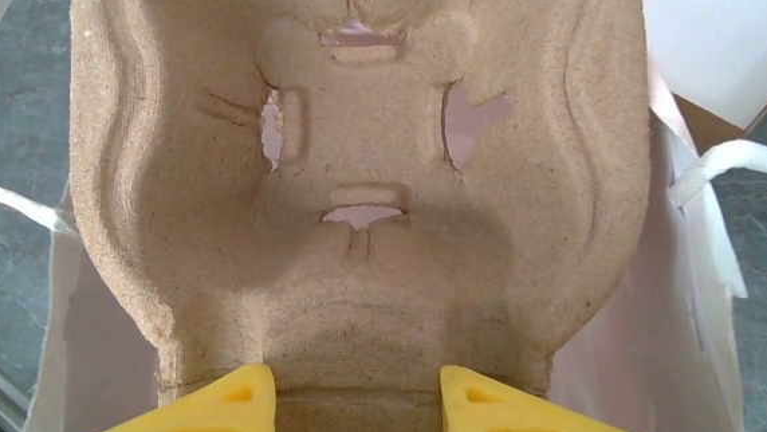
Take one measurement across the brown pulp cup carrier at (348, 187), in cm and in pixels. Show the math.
True size ≈ 10.2 cm
Endpoints: (71, 187), (646, 187)
Size in pixels = 646 - 71 = 575 px
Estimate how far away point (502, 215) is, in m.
0.109
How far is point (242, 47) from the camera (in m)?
0.127
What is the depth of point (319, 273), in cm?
9.8
